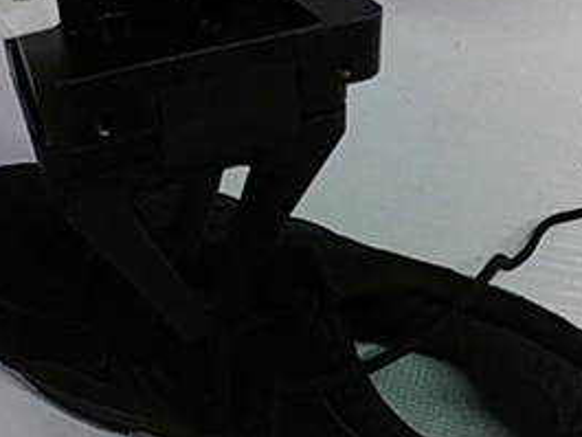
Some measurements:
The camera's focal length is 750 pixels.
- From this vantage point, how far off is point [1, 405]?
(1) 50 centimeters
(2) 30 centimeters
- 2
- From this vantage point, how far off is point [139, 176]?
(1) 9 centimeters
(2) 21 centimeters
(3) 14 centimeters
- 3
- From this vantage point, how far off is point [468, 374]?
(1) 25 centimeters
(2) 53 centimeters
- 1
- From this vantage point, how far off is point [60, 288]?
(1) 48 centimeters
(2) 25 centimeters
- 2
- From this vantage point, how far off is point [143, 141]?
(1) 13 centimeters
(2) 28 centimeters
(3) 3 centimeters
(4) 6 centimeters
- 1
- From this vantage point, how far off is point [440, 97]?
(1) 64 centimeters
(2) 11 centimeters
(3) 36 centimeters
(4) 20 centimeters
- 3
